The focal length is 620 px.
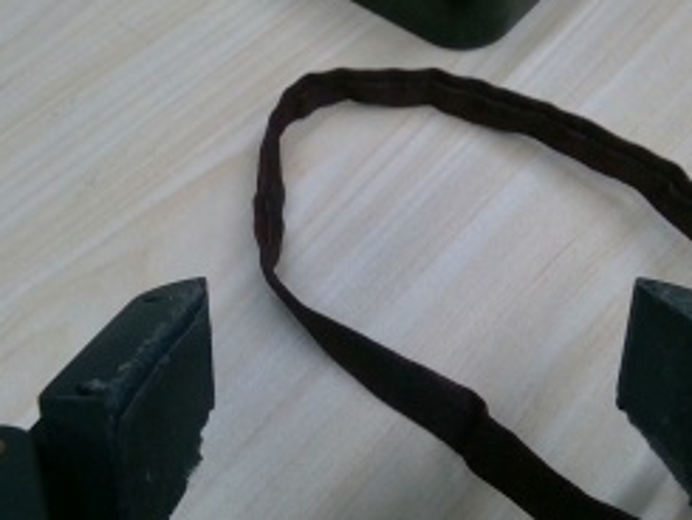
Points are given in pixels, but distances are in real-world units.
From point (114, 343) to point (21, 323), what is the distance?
0.109 metres

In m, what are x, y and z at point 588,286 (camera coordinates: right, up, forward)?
(0.065, -0.007, 0.161)

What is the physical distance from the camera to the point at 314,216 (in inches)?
7.03

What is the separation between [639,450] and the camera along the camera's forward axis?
0.140m

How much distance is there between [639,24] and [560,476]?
15.3 centimetres

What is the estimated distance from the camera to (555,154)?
182 millimetres

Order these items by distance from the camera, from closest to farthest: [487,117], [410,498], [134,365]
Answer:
1. [134,365]
2. [410,498]
3. [487,117]

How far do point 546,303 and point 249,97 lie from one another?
11.4 centimetres

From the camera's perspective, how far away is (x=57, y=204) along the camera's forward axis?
18.8 centimetres

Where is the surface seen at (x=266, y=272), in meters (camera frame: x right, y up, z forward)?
(-0.021, -0.003, 0.164)

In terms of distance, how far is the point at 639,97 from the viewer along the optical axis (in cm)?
19.0

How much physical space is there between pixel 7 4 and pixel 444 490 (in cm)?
23.2

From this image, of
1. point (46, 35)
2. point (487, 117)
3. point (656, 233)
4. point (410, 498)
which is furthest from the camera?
point (46, 35)

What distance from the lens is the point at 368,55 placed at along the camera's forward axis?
207 mm

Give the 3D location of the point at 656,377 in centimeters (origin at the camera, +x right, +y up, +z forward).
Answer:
(4.6, -1.7, 8.9)

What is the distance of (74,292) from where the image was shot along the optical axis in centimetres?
17.3

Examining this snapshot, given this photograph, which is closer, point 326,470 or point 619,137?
point 326,470

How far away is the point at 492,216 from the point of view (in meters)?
0.174

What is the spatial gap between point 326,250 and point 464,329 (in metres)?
0.044

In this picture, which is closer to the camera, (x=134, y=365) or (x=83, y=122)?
(x=134, y=365)

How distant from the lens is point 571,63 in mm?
199

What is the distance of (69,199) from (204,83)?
5.8 centimetres

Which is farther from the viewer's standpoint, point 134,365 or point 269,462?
point 269,462
